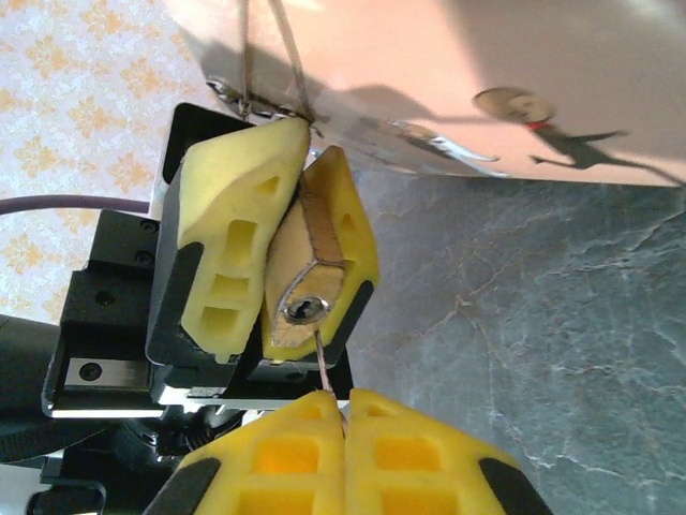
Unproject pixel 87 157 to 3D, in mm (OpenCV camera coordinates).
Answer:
(-385, -143, 614)

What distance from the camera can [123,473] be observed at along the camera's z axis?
0.697 ft

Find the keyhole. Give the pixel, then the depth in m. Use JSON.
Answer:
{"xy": [304, 309], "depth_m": 0.098}

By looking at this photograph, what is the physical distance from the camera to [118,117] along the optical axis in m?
0.62

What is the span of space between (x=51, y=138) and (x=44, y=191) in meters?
0.08

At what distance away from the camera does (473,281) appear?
0.19m

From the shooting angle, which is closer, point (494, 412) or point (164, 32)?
point (494, 412)

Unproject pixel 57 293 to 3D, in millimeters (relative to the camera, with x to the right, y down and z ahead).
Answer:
(-430, 58, 615)

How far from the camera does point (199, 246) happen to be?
0.10 meters

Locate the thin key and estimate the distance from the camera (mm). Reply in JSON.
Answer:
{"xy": [321, 359], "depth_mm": 120}

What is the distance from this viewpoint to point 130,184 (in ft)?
2.07

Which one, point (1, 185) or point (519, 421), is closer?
point (519, 421)

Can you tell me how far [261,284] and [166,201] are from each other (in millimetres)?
43

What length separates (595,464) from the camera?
114 millimetres

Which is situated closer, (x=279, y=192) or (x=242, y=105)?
(x=279, y=192)

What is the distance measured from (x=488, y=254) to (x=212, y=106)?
59.1cm

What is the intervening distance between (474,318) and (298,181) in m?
0.11

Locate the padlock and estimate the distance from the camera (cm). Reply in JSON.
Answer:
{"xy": [289, 284], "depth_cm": 9.1}

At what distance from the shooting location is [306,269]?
87 millimetres

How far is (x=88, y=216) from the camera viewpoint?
619 millimetres
